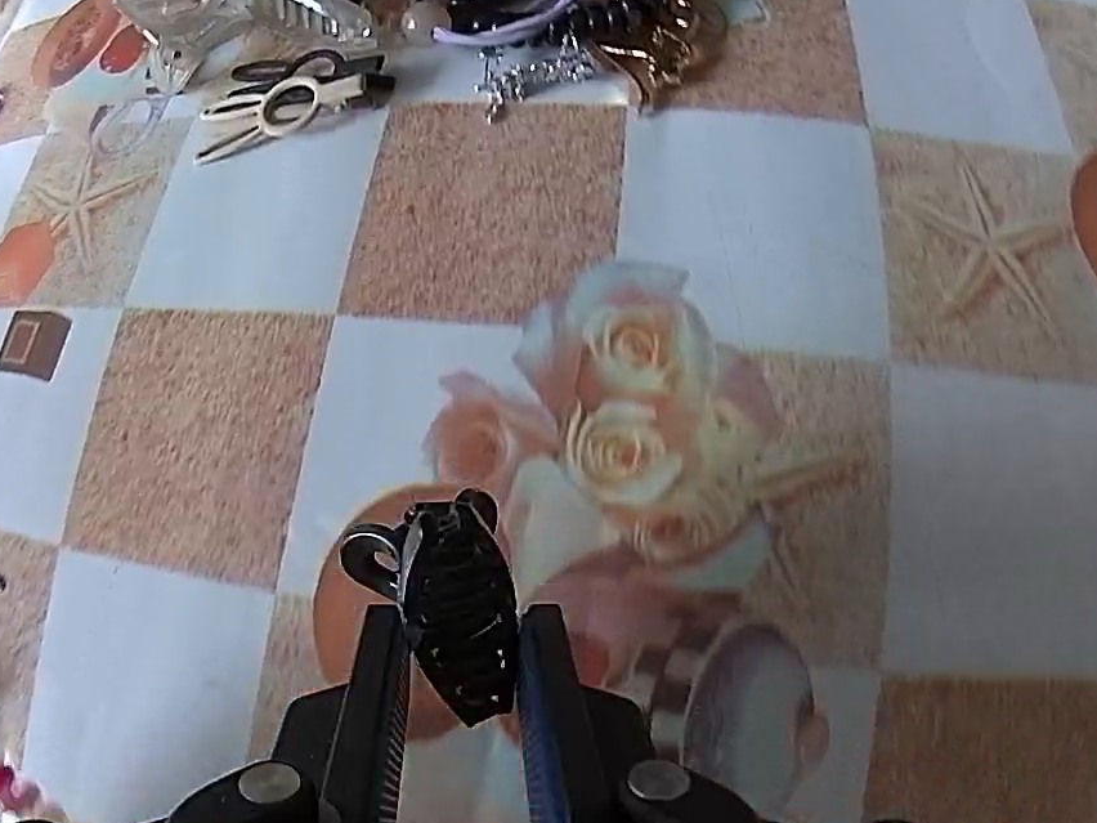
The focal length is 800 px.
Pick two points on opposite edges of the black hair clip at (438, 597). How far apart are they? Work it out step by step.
Physical size ≈ 3.7 cm
Edge pixels: (408, 511), (484, 723)
Apparent size = √((484 - 408)² + (723 - 511)²) = 225 px
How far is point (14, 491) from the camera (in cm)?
19.2
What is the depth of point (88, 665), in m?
0.17
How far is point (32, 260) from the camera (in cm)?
21.7
